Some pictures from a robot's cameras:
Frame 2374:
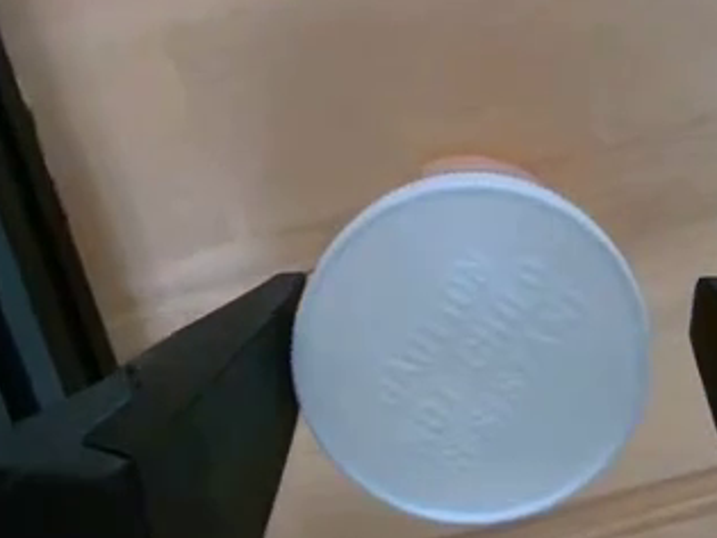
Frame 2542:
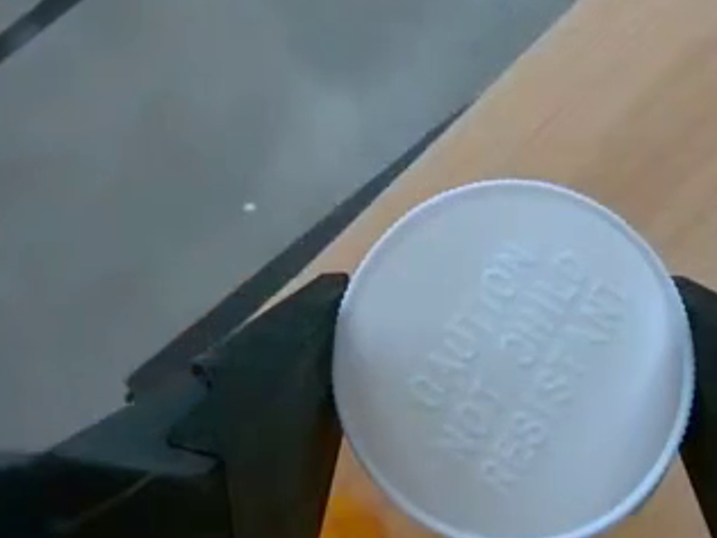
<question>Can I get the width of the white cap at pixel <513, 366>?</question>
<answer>4.5 cm</answer>
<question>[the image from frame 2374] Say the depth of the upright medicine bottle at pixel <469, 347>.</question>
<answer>9.0 cm</answer>
